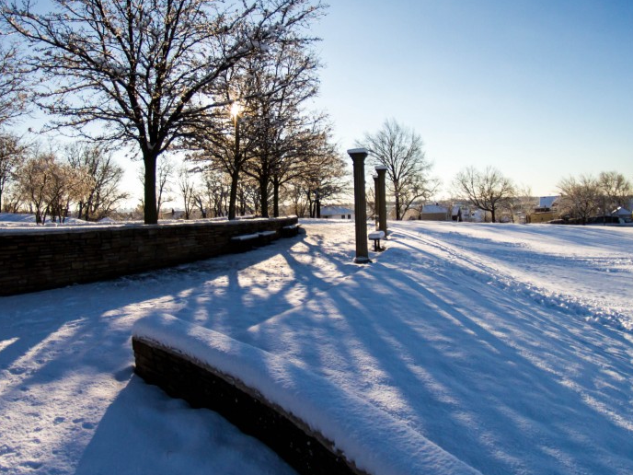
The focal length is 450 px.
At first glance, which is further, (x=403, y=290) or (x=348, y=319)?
(x=403, y=290)

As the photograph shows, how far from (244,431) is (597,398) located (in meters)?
3.35

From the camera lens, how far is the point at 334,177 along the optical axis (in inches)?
1260

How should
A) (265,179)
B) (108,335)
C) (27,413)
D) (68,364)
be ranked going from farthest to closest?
(265,179) → (108,335) → (68,364) → (27,413)

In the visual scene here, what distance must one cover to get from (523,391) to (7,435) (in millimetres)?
4042

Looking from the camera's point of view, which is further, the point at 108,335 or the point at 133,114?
the point at 133,114

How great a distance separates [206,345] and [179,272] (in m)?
6.40

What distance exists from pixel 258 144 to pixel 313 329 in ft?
36.8

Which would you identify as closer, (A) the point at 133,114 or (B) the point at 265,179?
(A) the point at 133,114

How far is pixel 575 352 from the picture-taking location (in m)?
5.78

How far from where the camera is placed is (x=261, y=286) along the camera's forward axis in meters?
8.17

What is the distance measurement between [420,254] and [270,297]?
597 cm

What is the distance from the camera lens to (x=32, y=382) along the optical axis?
4.01 meters

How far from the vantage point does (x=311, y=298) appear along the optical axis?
7.10 metres

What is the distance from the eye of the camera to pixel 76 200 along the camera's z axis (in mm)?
40304

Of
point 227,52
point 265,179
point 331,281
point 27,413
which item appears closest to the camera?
point 27,413

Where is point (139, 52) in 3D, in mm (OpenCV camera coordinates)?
(-4765, -4994, 11627)

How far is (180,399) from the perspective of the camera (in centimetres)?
375

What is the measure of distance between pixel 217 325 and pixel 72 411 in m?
2.09

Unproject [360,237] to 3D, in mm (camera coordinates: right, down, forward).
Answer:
(1004, -72, 10462)

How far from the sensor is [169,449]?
10.2 feet

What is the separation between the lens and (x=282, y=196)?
1356 inches

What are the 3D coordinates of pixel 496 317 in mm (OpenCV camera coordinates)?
(2657, 1130, 6818)
